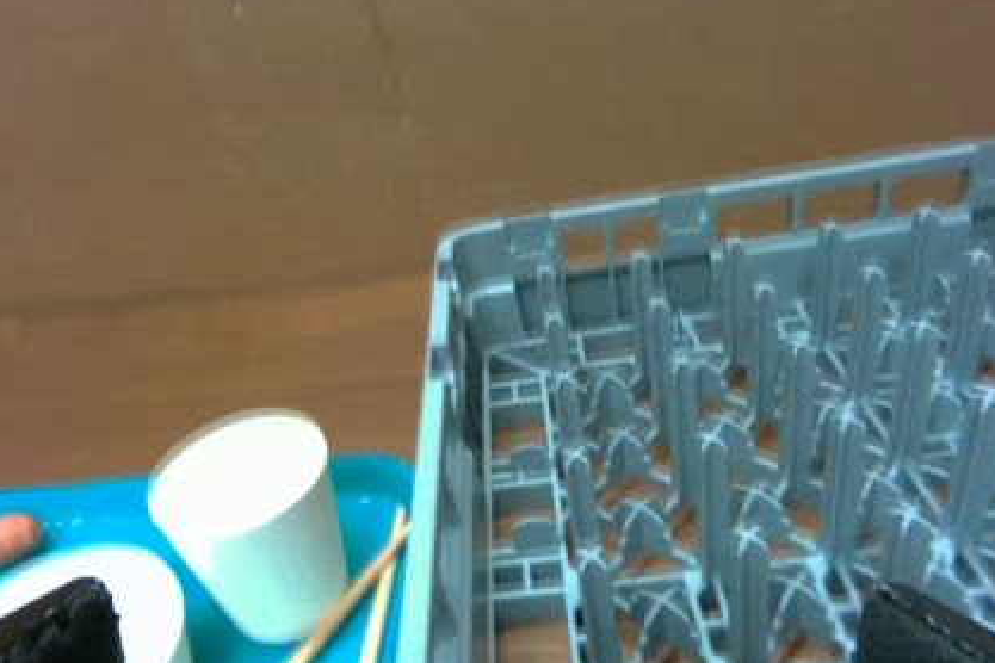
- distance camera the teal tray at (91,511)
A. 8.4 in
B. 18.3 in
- B.
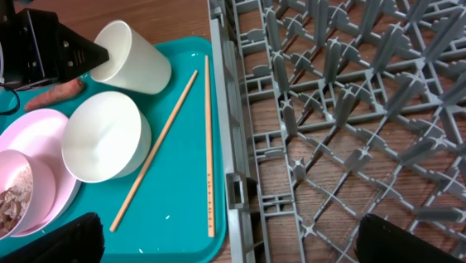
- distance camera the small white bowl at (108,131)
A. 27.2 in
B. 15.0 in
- B.
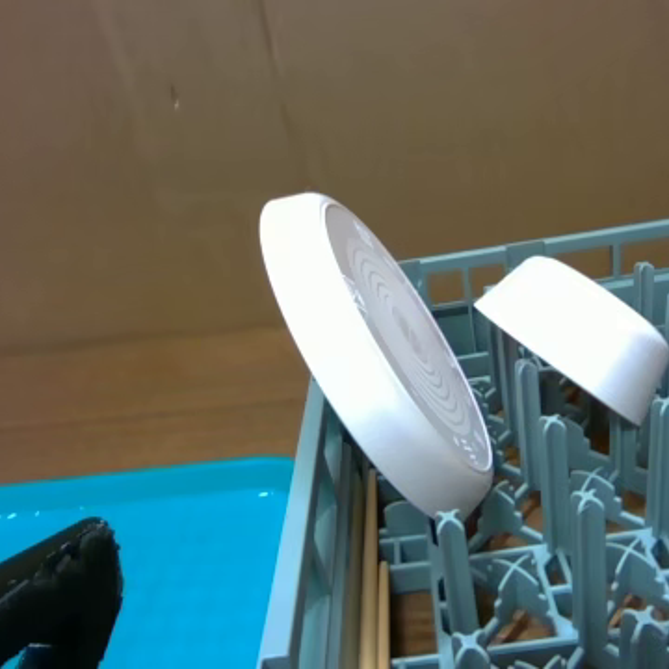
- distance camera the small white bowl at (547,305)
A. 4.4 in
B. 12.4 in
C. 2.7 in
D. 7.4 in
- B.
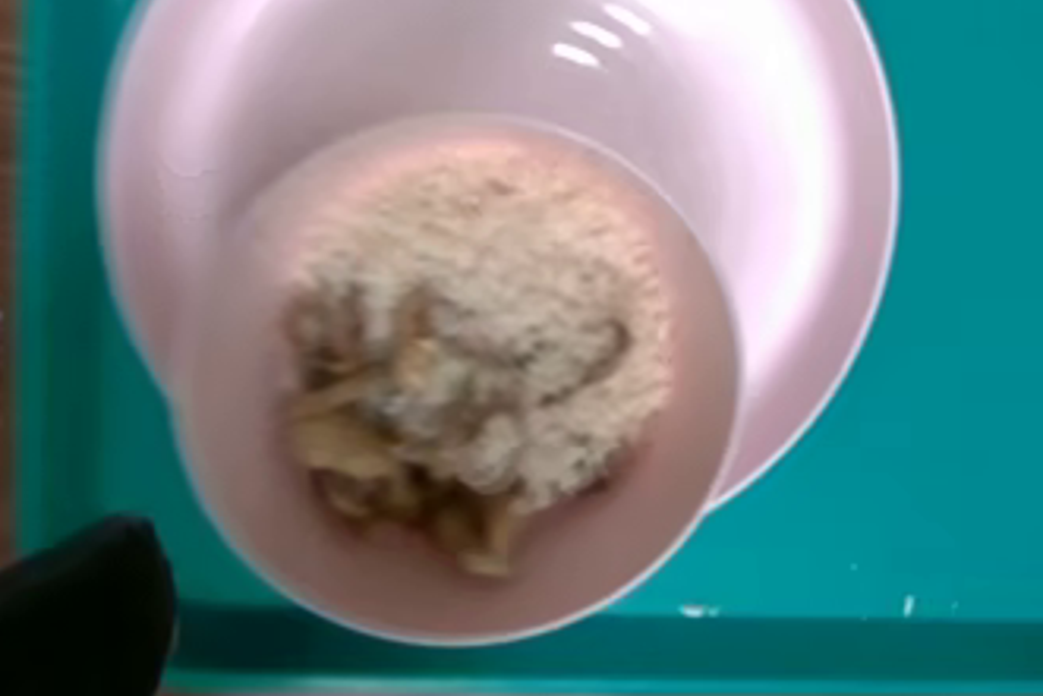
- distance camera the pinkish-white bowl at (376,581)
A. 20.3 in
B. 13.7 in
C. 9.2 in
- C.
